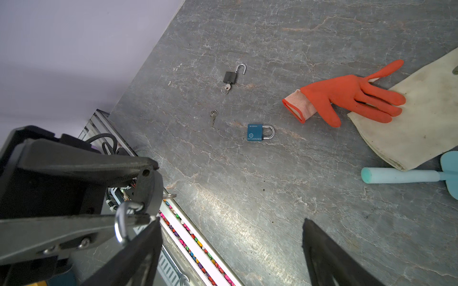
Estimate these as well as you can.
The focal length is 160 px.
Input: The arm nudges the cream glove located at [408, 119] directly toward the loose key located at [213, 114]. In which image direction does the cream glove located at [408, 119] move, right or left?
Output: Left
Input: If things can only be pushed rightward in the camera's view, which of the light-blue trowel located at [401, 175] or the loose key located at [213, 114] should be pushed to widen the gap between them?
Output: The light-blue trowel
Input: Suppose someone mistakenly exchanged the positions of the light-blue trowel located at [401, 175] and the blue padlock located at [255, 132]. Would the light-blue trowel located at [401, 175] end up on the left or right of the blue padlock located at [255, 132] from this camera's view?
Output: Left
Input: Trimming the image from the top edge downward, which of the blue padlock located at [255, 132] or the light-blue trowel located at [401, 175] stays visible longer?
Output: The light-blue trowel
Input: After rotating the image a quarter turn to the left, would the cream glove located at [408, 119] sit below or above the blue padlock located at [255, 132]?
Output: Above
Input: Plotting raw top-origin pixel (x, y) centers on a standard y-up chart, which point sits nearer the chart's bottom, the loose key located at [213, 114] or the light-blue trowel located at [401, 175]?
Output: The loose key
